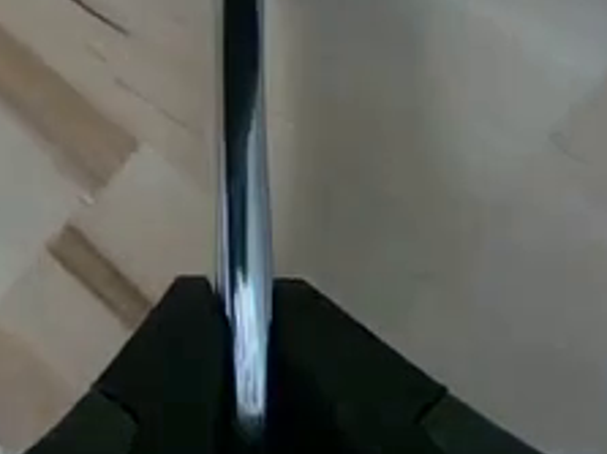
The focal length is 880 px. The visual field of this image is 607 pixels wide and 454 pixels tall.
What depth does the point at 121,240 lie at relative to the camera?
0.112m

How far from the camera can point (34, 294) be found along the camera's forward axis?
111mm

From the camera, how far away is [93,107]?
0.382 feet

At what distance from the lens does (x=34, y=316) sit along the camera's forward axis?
0.111 metres

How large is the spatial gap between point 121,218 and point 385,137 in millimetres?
35

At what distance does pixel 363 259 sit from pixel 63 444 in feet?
0.165

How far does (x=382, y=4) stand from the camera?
0.374 ft

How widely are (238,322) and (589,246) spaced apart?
0.134 ft

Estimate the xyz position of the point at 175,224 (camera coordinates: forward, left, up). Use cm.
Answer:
(11.1, 1.6, 0.0)

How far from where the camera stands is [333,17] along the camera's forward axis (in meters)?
0.115

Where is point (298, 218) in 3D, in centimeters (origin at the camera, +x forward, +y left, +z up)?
(10.9, 0.1, 0.1)

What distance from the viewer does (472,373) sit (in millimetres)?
103

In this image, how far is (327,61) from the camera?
0.113m

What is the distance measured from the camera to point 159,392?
0.073 m

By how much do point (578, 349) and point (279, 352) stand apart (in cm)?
3.5

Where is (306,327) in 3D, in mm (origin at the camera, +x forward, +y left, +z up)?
(90, 0, -10)

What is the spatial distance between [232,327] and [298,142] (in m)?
0.031
